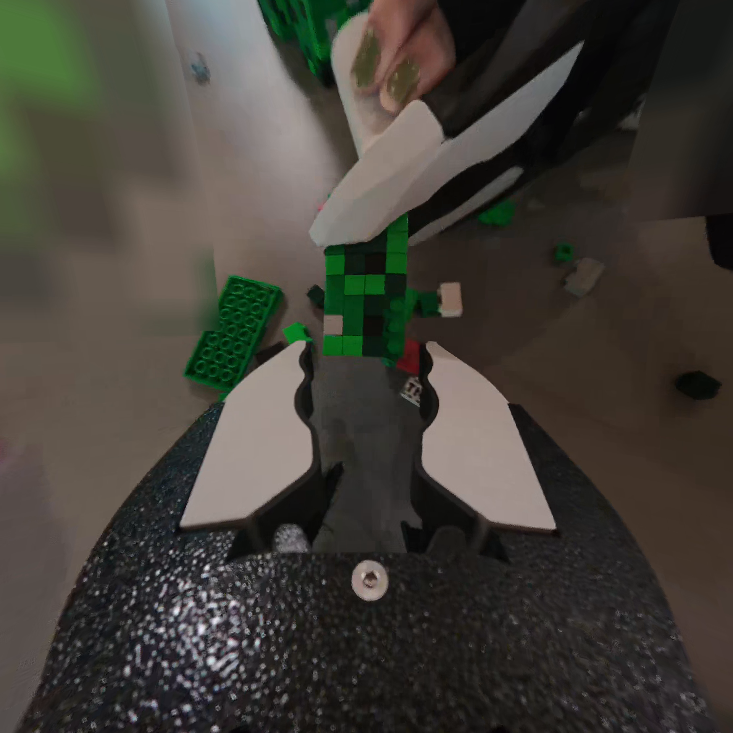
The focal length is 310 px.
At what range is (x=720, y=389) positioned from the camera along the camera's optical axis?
0.455ft

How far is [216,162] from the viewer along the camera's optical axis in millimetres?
213

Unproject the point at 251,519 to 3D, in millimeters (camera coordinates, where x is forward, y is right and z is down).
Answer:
(62, -23, 31)

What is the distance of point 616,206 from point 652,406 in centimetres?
11.0

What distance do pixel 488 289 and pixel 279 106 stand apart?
200 millimetres

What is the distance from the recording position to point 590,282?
0.495ft

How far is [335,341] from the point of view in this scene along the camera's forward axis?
122 mm

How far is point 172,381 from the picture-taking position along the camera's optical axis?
0.17m

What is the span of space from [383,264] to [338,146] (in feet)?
0.45

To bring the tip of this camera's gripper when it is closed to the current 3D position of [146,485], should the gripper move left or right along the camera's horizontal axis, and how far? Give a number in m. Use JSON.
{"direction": "left", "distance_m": 0.049}

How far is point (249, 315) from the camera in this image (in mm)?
175

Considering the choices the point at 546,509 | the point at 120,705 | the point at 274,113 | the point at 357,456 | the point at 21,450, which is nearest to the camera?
the point at 120,705

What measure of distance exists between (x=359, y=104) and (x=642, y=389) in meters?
0.17

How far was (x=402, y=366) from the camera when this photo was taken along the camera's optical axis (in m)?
0.16

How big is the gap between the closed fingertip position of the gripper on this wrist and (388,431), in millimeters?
44

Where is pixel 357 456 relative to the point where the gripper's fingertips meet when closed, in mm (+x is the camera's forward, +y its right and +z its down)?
(7, -5, 53)

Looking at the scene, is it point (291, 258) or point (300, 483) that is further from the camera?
point (291, 258)

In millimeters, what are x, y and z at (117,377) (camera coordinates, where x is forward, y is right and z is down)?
(179, -145, 7)

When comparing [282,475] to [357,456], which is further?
[357,456]

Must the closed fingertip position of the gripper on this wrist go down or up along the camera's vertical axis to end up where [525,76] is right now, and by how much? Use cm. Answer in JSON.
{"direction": "up", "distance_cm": 6.6}

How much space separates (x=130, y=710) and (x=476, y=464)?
0.225 feet

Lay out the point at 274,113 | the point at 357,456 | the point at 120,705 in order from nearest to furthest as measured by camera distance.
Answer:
the point at 120,705
the point at 357,456
the point at 274,113

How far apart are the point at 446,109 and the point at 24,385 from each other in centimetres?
26.2

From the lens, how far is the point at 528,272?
0.542 ft

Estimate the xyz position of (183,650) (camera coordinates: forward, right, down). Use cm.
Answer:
(4.2, -2.5, 3.9)

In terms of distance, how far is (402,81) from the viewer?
0.298 feet

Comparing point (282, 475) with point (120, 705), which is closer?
point (120, 705)
